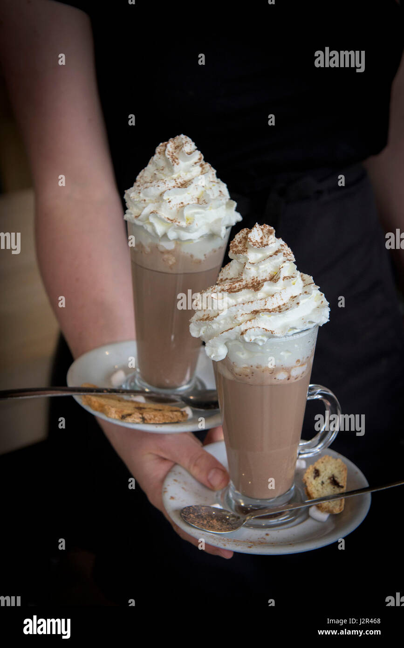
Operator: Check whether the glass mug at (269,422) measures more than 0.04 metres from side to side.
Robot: yep
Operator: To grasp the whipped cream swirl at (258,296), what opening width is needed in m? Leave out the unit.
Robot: 0.08
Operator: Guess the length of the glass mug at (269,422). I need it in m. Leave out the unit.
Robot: 0.13
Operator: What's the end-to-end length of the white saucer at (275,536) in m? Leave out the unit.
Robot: 0.13
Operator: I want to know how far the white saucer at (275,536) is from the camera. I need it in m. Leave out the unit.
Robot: 0.60
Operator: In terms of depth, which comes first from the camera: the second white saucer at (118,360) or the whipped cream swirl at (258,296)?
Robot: whipped cream swirl
